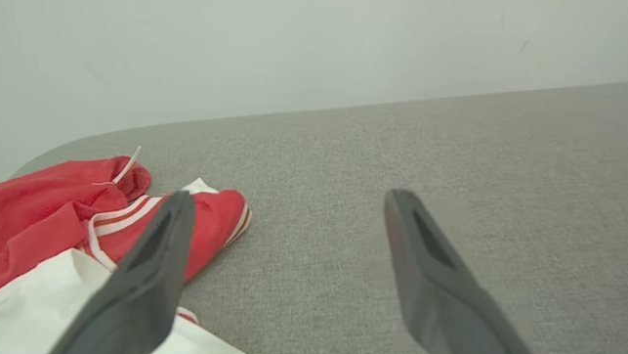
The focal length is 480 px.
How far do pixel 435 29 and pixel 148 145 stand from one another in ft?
1.309

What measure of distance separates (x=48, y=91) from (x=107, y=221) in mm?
462

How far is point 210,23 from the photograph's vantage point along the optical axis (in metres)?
0.624

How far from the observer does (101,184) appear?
13.21 inches

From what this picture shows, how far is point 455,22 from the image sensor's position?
63.6cm

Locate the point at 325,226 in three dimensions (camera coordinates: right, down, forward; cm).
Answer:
(0.7, 3.2, 30.9)

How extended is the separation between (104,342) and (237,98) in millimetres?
622

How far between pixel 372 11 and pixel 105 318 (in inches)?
24.06

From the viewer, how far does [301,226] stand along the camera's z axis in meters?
0.311

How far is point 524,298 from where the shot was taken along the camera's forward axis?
0.816 ft

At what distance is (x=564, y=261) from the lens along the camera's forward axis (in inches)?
10.52

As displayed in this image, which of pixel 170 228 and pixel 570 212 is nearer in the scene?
pixel 170 228

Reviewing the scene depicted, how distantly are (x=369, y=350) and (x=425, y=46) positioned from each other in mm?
504

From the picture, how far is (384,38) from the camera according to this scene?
2.103 feet

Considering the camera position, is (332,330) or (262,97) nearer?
(332,330)

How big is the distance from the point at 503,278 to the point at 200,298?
0.546 ft

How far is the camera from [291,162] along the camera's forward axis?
0.388 m

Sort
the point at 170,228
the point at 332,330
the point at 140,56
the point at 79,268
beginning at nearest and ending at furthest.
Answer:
the point at 170,228, the point at 79,268, the point at 332,330, the point at 140,56

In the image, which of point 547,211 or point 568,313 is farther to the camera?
point 547,211

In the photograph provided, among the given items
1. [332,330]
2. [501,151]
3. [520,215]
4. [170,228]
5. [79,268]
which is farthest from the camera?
[501,151]

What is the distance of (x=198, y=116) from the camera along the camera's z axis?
0.681 metres

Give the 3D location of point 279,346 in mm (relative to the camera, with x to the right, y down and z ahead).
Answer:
(-17, 86, 237)

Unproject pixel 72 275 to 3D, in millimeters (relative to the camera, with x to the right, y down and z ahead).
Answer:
(-112, 45, 212)
